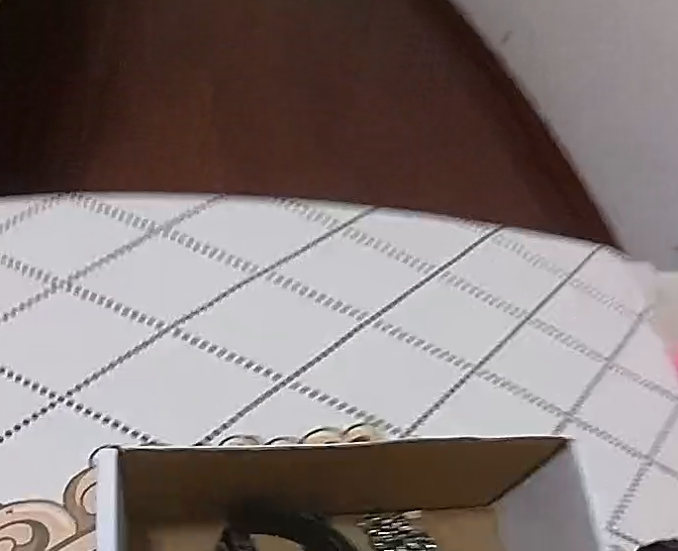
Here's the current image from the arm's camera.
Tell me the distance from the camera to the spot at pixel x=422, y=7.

1823 millimeters

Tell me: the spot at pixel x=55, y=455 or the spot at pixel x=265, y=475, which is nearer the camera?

The spot at pixel x=265, y=475

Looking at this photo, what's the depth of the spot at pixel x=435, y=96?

1430 millimeters

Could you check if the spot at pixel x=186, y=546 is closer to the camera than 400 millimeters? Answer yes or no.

Yes

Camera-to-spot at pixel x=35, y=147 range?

983 millimeters

